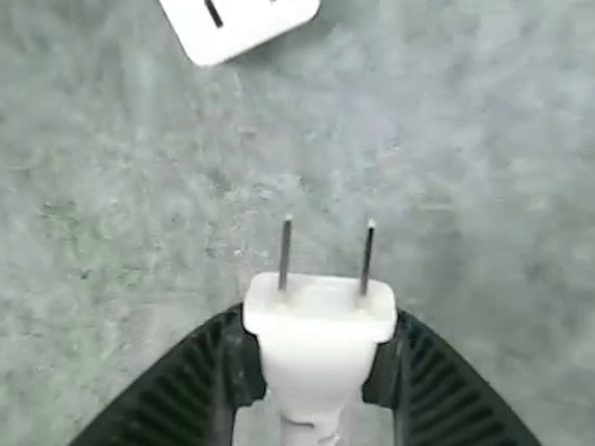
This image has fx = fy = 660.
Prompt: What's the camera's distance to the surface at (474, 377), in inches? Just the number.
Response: 4.1

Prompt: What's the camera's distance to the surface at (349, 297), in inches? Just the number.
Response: 4.9

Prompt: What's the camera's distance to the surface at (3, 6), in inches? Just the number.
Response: 5.9

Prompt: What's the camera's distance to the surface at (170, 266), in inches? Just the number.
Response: 6.7

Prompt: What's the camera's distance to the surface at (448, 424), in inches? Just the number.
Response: 3.8

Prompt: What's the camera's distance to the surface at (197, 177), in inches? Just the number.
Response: 6.4

